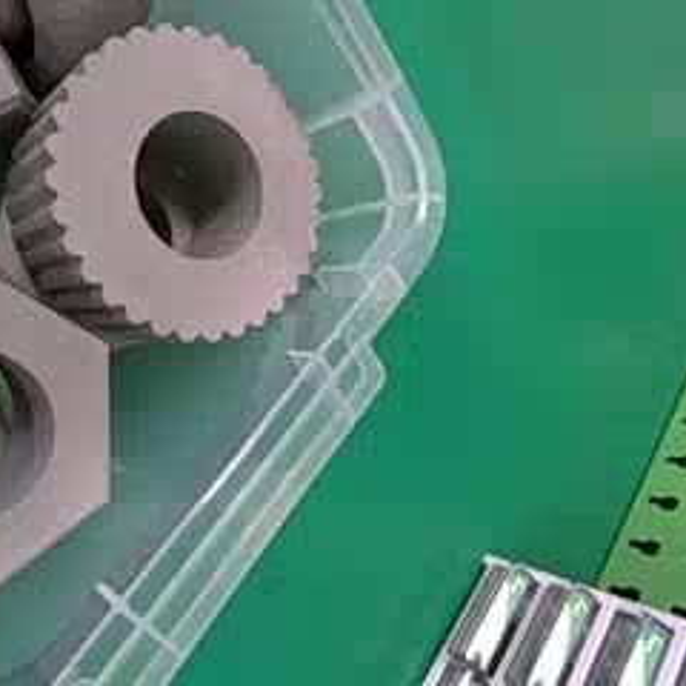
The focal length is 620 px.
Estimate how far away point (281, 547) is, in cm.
36.6
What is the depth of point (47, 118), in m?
0.185
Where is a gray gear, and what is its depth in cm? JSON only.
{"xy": [164, 192], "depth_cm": 25.3}
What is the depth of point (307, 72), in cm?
22.0
